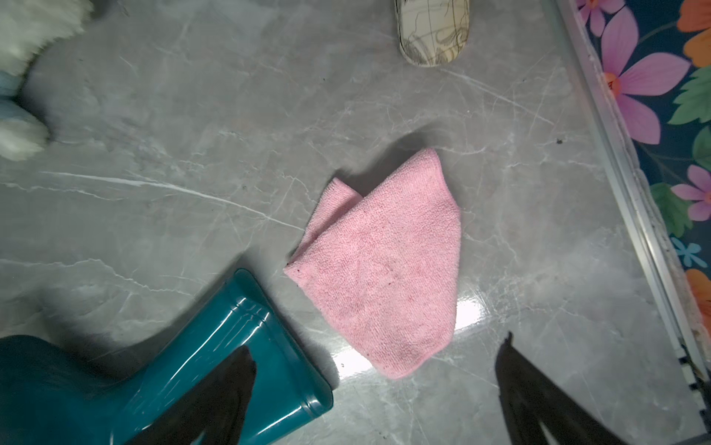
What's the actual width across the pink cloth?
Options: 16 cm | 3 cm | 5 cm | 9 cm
16 cm

